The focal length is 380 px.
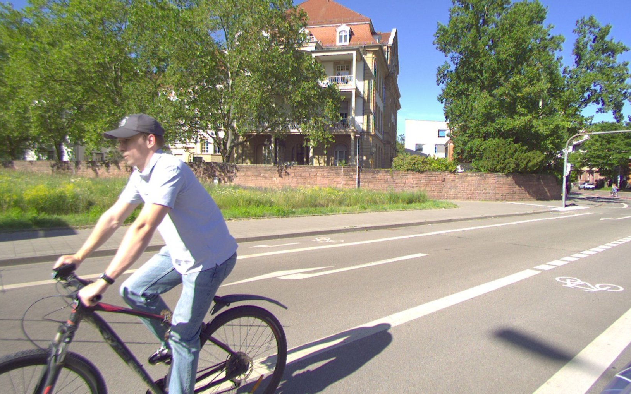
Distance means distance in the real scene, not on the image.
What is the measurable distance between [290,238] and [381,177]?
806 inches

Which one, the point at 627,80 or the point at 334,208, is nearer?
the point at 334,208

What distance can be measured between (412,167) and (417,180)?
3.30ft

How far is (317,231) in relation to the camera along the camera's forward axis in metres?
11.5

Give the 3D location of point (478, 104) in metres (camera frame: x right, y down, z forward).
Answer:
(16.98, -9.24, 39.55)

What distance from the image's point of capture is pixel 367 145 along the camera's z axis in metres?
42.0

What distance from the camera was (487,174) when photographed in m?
31.2

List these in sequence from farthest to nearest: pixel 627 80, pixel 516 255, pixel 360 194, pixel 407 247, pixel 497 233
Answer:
pixel 627 80, pixel 360 194, pixel 497 233, pixel 407 247, pixel 516 255

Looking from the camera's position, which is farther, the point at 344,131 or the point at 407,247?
the point at 344,131

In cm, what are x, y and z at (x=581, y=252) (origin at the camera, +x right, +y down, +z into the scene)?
(613, 124, 882)

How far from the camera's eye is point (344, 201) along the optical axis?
61.4ft

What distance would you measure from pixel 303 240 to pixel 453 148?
2475 inches

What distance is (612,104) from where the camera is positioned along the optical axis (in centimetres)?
2925

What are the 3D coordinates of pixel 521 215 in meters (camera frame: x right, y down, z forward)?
(10.54, 0.89, 19.58)

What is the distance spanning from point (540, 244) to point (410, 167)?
66.3 ft

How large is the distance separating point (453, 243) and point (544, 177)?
29977 millimetres

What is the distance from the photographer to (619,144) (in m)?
74.2

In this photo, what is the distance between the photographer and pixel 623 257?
8.20 meters

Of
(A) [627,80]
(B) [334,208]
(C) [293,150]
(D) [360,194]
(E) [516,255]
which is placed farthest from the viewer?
(C) [293,150]

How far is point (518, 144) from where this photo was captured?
31.3 m

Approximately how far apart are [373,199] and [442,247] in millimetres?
10822

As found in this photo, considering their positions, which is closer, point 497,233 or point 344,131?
point 497,233

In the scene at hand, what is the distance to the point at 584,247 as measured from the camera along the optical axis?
9634 millimetres
